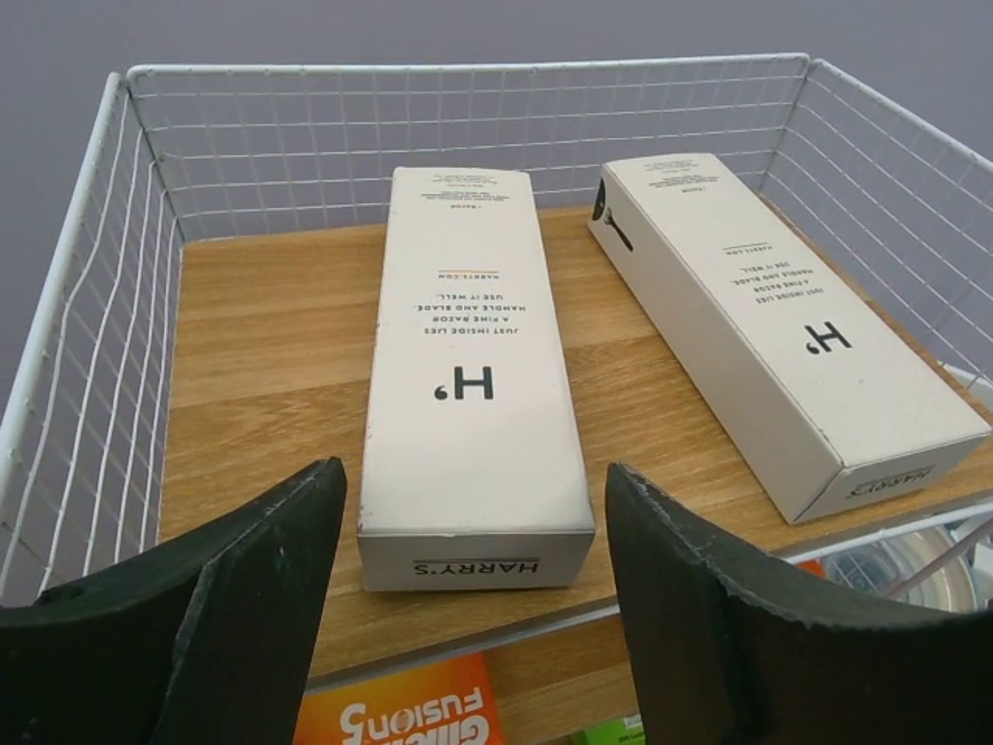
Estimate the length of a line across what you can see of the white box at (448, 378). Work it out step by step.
Physical span ≈ 5.4 cm
Edges: (371, 378), (567, 378)
Span in pixels = 567 - 371 = 196 px
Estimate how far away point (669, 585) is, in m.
0.095
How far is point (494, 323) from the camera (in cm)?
18.2
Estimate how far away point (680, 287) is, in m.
0.221
